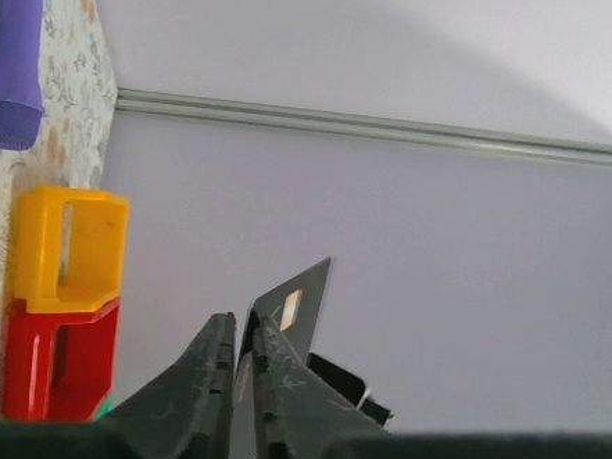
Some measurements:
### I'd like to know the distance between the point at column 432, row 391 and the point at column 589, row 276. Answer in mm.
around 330 mm

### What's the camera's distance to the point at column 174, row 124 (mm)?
around 973 mm

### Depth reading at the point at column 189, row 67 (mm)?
around 894 mm

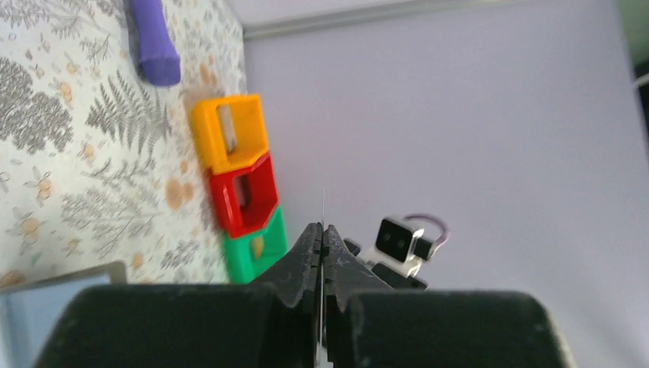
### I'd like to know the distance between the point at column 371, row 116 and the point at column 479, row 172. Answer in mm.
around 304 mm

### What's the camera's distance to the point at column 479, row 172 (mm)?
around 819 mm

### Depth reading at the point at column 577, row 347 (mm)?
around 767 mm

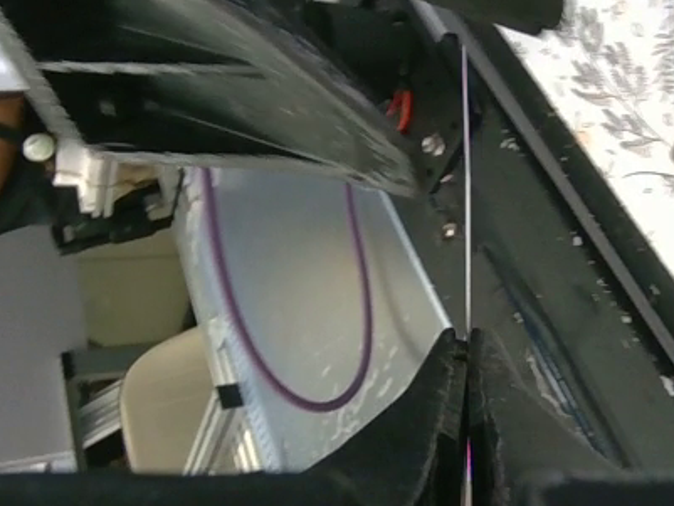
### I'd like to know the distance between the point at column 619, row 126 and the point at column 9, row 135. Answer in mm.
around 1337 mm

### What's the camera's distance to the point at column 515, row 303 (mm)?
around 402 mm

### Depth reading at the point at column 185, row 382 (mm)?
around 1577 mm

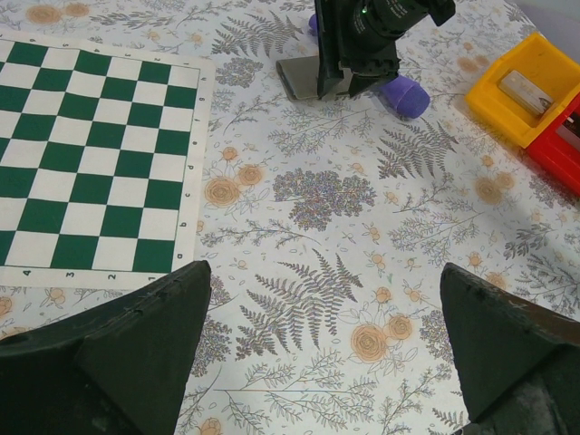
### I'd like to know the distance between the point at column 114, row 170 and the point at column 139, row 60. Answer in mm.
around 178 mm

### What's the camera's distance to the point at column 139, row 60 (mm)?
around 539 mm

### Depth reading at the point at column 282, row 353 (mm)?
around 388 mm

